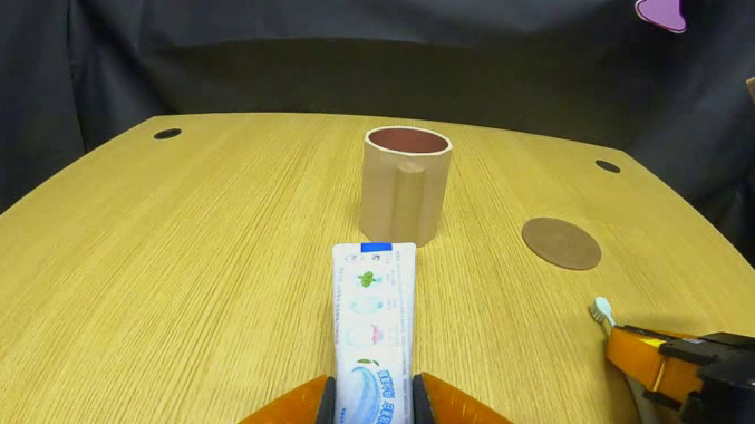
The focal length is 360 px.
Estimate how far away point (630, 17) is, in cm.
42.7
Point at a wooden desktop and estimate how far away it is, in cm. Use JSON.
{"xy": [145, 276], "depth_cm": 26.1}
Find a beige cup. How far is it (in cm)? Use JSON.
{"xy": [405, 183], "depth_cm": 26.4}
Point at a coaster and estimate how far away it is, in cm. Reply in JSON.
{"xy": [561, 242], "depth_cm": 34.3}
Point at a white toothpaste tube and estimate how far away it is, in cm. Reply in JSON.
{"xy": [373, 319], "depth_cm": 14.4}
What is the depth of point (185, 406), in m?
0.173
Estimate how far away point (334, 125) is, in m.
0.598
